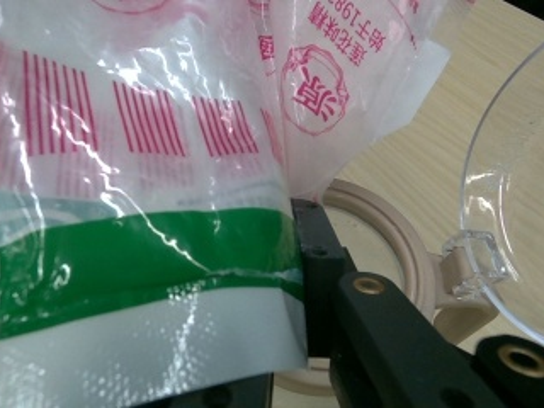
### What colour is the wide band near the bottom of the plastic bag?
The wide band is green.

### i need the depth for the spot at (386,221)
about 14.3 centimetres

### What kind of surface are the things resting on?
They are on a light, wood-grain surface, like a tabletop.

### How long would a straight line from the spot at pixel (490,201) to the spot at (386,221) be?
about 3.5 centimetres

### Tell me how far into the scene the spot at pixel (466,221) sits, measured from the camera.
about 12.6 centimetres

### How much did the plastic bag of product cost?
Can't tell from the photo.

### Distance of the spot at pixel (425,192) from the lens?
about 27.0 centimetres

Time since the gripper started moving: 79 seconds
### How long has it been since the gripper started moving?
79 seconds

